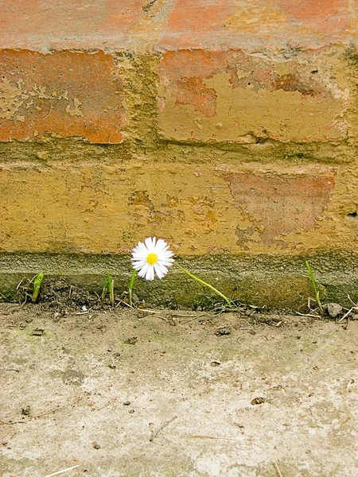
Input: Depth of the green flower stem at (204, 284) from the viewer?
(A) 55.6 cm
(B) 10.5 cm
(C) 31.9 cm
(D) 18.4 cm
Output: (A)
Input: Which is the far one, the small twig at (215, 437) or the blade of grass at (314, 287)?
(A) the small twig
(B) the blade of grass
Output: (B)
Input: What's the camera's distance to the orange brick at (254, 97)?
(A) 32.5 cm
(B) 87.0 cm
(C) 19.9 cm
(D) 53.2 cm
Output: (D)
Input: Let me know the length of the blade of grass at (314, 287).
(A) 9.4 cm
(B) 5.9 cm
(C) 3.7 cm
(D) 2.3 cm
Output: (C)
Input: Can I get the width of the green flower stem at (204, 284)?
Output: 0.2 cm
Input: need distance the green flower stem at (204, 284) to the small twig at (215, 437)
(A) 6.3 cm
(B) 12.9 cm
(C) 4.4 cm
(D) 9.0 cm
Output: (B)
